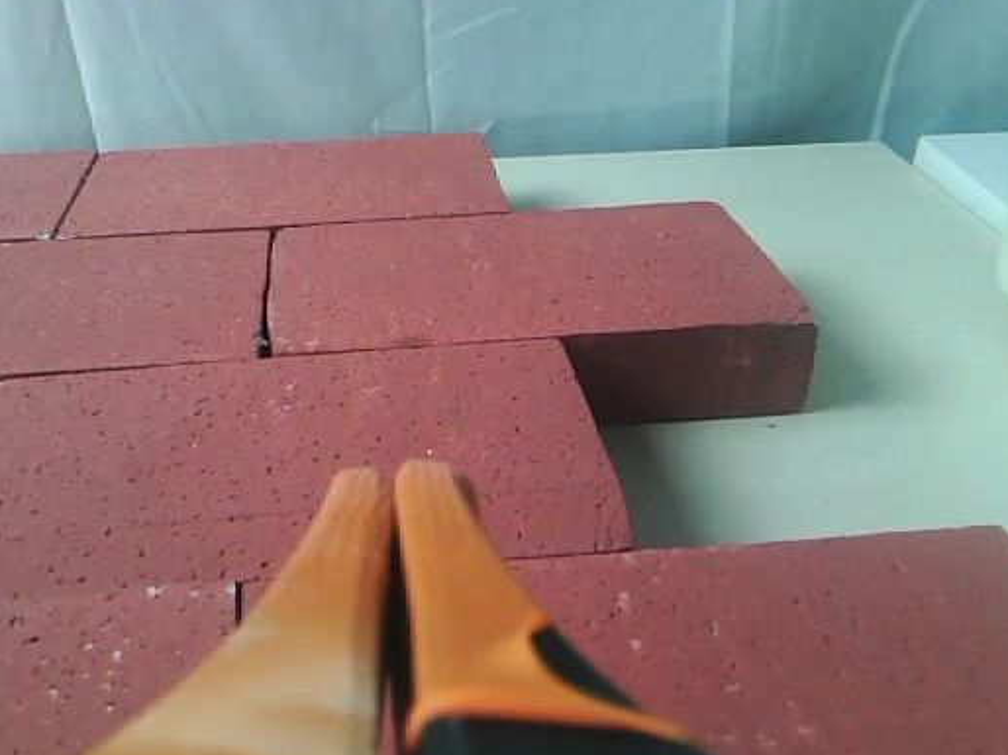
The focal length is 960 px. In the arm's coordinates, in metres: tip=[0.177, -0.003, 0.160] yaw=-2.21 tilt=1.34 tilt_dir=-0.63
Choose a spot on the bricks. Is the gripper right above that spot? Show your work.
Bricks: pixel (271, 440)
Going straight down, the gripper lands: below the image
Error right in the image ≈ -0.052 m
Error up in the image ≈ 0.177 m
Image right, in the arm's axes = (cos(yaw), sin(yaw)) = (cos(-2.21), sin(-2.21)) = (-0.597, -0.803)
Image up, in the arm's axes = (-sin(yaw), cos(yaw)) = (0.803, -0.597)
Move = error right × image right + error up × image up = -0.052 × (-0.597, -0.803) + 0.177 × (0.803, -0.597) = (0.173, -0.064) m
Goal = tip + move = (0.177, -0.003) + (0.173, -0.064) = (0.350, -0.067) m
Length of the move = √(0.173² + (-0.064)²) = 0.184 m
Lined up (within 0.02 m)? 0.184 ≥ 0.02, so no
